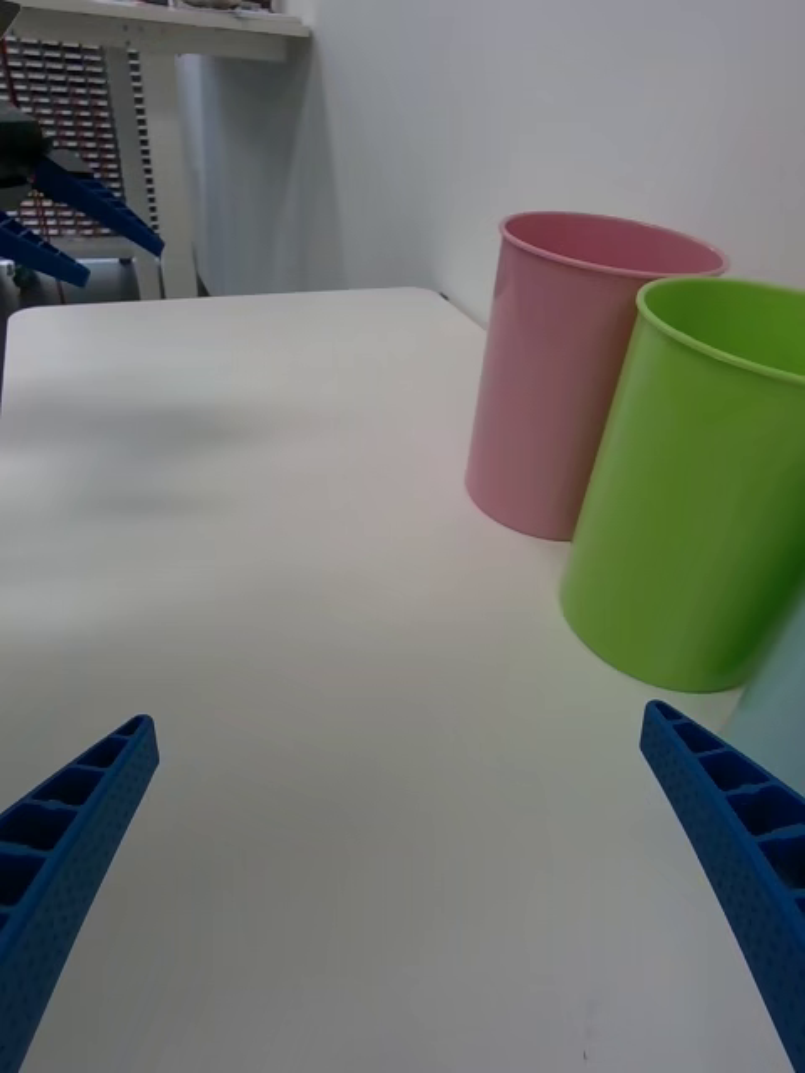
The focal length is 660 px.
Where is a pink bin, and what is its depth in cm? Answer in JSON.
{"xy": [569, 379], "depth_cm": 46.6}
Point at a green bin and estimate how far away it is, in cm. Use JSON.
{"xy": [696, 485], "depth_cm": 34.7}
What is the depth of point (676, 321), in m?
0.414
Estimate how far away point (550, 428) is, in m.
0.493
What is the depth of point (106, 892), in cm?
30.5
